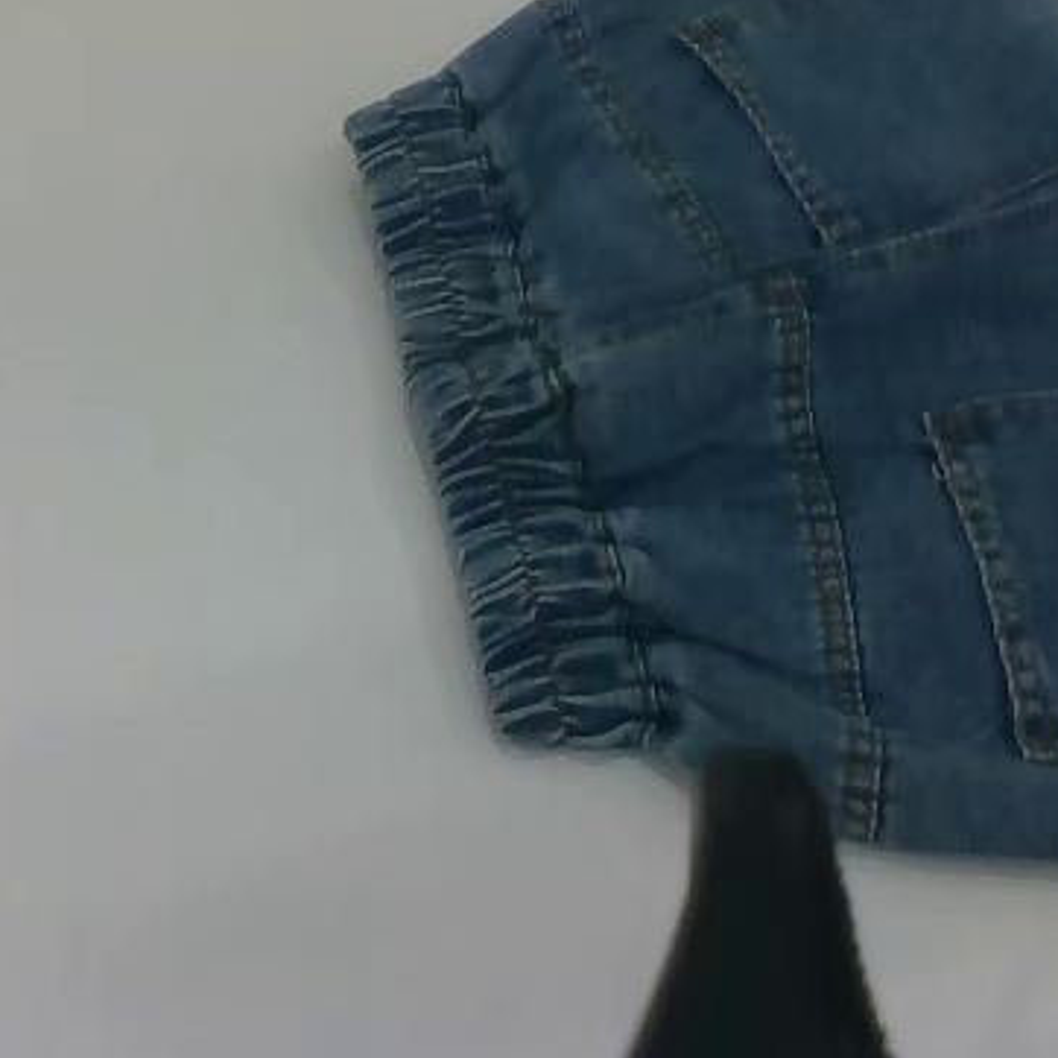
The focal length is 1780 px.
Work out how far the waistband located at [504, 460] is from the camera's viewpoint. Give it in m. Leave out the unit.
0.519

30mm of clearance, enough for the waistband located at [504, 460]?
No.

